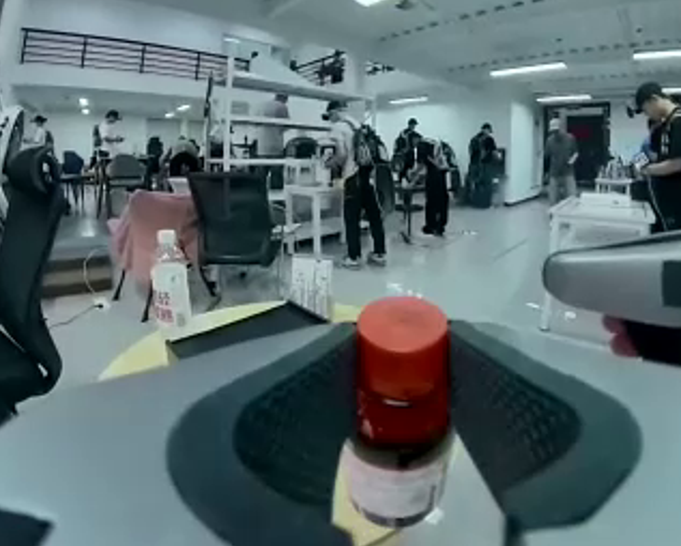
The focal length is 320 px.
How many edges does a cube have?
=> A cube has twelve edges.
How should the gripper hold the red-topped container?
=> Gently by its sides, keeping it upright
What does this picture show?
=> A gripper's dark fingers are around a small red-capped container, with several people, chairs and white tables in a large bright room behind it.
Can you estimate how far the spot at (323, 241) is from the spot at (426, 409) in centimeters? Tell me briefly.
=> About 382 centimetres, straight-line.
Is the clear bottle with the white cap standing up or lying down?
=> Standing upright
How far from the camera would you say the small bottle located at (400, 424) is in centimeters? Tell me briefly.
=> Close to 12 centimetres.
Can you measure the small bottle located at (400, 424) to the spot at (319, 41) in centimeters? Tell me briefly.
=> Looks like 437 centimetres.
